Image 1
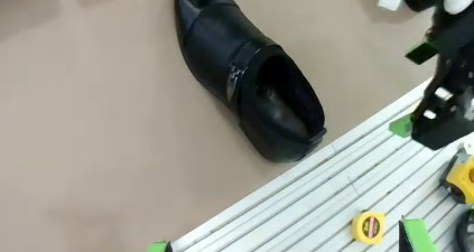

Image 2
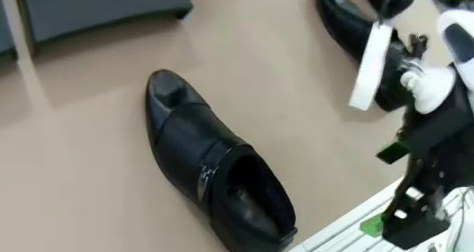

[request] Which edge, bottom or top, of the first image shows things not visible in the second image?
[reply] bottom
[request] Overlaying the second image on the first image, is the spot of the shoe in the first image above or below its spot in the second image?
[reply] above
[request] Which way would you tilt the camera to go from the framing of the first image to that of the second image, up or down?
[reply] up
